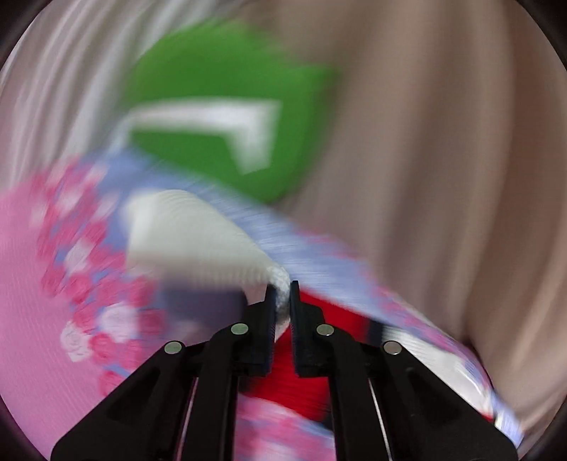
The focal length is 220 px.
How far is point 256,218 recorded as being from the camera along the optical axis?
308mm

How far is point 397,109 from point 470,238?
16.9 cm

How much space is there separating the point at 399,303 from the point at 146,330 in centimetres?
34.1

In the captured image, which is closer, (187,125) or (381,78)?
(381,78)

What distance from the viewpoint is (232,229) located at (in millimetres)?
155

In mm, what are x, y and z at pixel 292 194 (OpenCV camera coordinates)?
(16, -62, 334)

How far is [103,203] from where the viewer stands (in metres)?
0.20

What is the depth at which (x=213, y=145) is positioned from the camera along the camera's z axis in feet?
0.86

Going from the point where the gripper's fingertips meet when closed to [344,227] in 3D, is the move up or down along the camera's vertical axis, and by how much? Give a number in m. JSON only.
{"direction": "up", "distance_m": 0.044}

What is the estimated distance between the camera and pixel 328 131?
259mm

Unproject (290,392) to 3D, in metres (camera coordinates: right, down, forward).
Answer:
(0.008, 0.139, 0.156)

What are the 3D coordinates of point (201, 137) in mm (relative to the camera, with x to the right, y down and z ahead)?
(-104, -125, 250)

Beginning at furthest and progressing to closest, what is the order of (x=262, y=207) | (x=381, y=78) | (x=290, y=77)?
1. (x=262, y=207)
2. (x=290, y=77)
3. (x=381, y=78)

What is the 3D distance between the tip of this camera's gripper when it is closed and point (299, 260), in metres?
0.16

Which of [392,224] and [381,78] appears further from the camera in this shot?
[392,224]

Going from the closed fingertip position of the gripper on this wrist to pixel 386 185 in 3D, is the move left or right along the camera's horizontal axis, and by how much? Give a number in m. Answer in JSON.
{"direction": "right", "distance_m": 0.123}

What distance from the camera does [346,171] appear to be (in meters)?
0.26

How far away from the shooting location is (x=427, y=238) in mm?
229

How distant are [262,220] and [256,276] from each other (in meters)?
0.18

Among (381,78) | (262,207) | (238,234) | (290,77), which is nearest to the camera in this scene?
(238,234)

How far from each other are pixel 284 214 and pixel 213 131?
0.17m

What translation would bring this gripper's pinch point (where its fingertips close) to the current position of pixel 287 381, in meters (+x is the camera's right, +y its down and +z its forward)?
(0.005, 0.095, 0.032)

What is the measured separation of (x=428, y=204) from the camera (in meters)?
0.21

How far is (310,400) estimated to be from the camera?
6.10 inches

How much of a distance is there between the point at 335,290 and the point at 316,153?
185mm

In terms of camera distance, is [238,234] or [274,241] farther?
[274,241]

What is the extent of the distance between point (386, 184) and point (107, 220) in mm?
332
